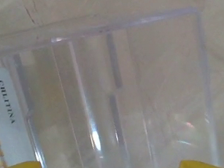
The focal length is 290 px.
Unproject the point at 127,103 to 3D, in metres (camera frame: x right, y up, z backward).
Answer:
(0.010, -0.011, -0.173)

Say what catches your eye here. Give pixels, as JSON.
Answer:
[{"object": "clear box", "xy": [131, 82]}]

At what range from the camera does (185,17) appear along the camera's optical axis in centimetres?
17.3

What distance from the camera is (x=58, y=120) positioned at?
0.162 metres

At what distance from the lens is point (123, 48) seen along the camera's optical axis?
0.165 meters

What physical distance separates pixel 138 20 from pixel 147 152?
8.3 cm

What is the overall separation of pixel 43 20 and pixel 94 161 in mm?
88

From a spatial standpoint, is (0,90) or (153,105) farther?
(153,105)

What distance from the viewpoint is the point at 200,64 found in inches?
7.25

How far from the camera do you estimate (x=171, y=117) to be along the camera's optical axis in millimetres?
186

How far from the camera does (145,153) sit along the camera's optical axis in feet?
0.609

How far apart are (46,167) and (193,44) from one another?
11.5 cm

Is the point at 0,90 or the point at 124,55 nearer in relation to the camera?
the point at 0,90

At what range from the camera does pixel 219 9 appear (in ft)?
0.591

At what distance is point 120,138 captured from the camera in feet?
0.582

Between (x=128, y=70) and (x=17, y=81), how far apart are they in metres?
0.063

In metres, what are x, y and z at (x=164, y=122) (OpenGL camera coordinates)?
(0.033, -0.024, -0.185)

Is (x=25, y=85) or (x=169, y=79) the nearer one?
(x=25, y=85)
